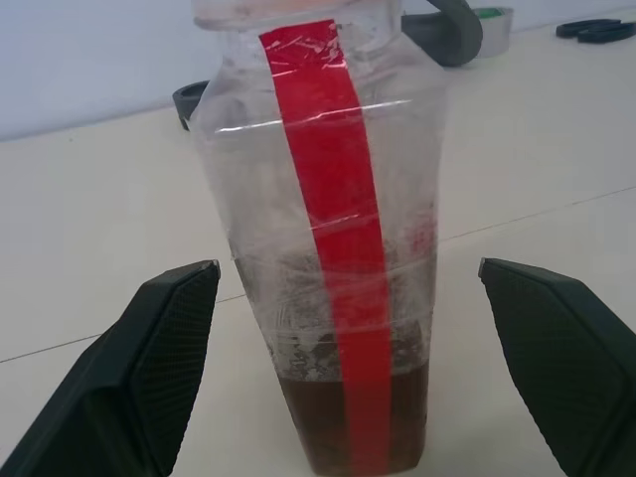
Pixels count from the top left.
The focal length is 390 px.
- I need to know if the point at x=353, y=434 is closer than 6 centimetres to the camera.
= no
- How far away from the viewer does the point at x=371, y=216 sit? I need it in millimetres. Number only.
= 78
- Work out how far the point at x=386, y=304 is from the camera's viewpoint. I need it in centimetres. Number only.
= 9
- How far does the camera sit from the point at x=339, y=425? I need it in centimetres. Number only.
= 11
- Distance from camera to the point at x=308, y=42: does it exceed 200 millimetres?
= no
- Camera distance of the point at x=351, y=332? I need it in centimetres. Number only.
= 9
